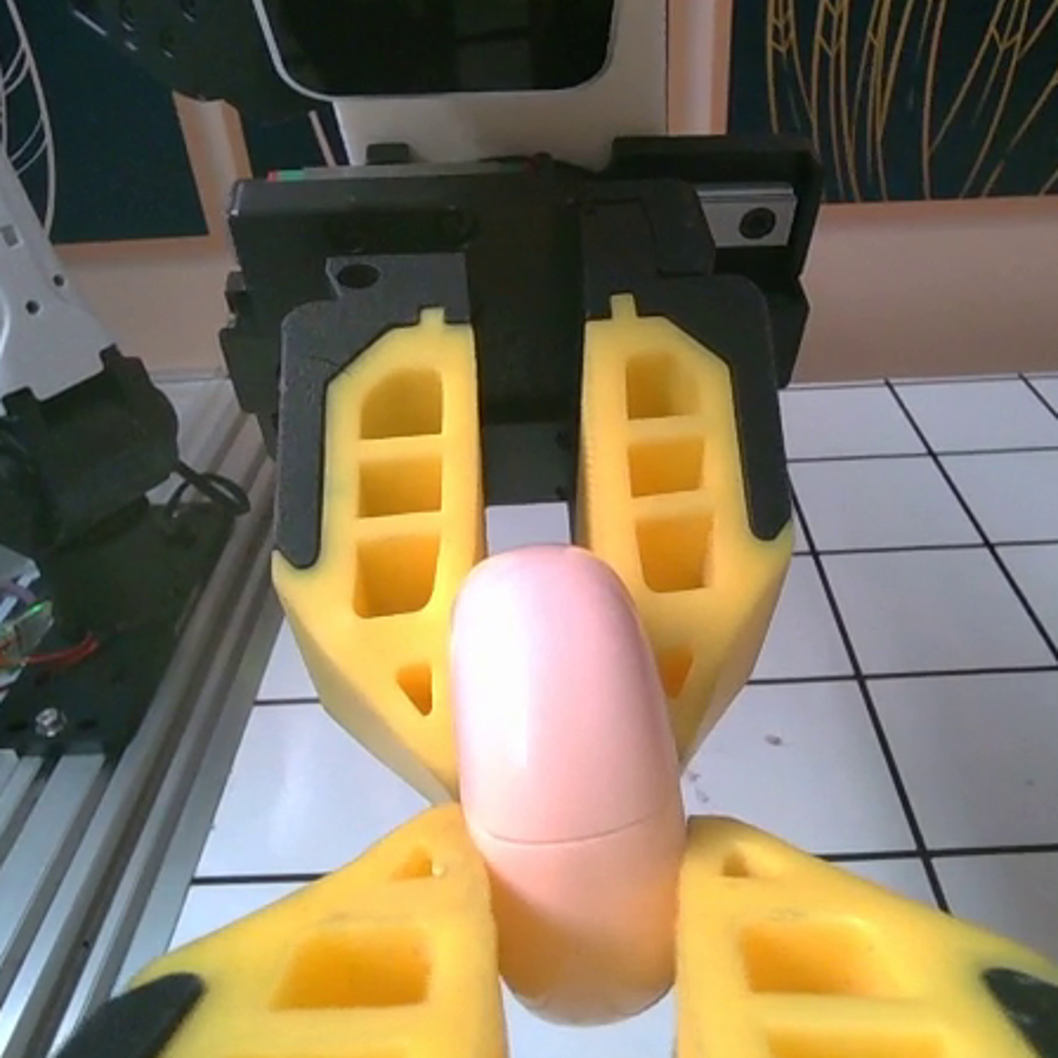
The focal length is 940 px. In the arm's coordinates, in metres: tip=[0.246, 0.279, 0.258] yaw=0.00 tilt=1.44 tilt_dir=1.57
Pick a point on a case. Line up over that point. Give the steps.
Case: pixel (560, 735)
Spot straight below the gripper: (584, 876)
Gap right in the image ≈ -0.002 m
Gap up in the image ≈ -0.001 m
Image right, in the arm's axes = (cos(yaw), sin(yaw)) = (cos(0.00), sin(0.00)) = (1.000, 0.000)
Image up, in the arm's axes = (-sin(yaw), cos(yaw)) = (0.000, 1.000)
Move = gap right · image right + gap up · image up = -0.002 · (1.000, 0.000) + (-0.001) · (0.000, 1.000) = (-0.002, -0.001) m
Target = tip + move = (0.246, 0.279) + (-0.002, -0.001) = (0.244, 0.278) m
Distance to move = √((-0.002)² + (-0.001)²) = 0.002 m
Lined up before moving (within 0.02 m)? 0.002 < 0.02, so yes
